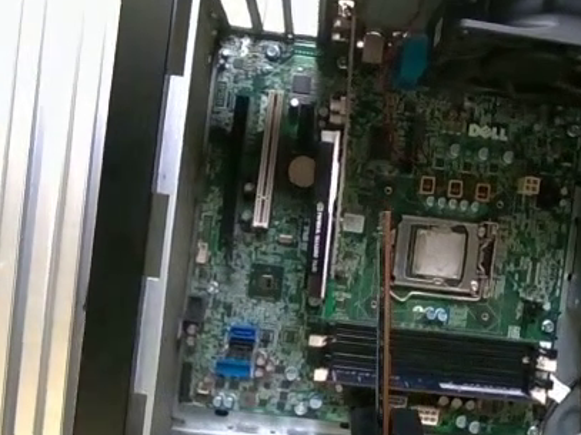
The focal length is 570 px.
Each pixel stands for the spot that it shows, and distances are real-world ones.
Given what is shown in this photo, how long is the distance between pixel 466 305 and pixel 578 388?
103 mm

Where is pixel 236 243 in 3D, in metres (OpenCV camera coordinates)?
(-0.035, 0.017, 0.370)

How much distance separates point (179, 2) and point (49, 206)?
221 mm

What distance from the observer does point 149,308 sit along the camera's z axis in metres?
0.22

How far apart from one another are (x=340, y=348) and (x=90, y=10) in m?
0.28

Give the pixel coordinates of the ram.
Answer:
[383, 323]

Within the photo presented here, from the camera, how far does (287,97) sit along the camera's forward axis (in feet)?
1.22

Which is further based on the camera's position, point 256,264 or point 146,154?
point 256,264

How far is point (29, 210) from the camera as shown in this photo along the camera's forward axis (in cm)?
39.1

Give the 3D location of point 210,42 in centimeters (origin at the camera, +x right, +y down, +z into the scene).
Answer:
(-4.9, -10.9, 36.6)

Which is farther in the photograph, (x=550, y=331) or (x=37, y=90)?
(x=37, y=90)

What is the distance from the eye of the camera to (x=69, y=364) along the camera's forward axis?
390 mm

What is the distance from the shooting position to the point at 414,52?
33.2 cm

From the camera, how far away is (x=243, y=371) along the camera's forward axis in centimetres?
36.5

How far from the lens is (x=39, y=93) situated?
39.3cm

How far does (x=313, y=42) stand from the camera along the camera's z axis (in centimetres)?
37.4

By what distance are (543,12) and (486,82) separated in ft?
0.24

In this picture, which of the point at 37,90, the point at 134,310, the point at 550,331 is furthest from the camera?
the point at 37,90
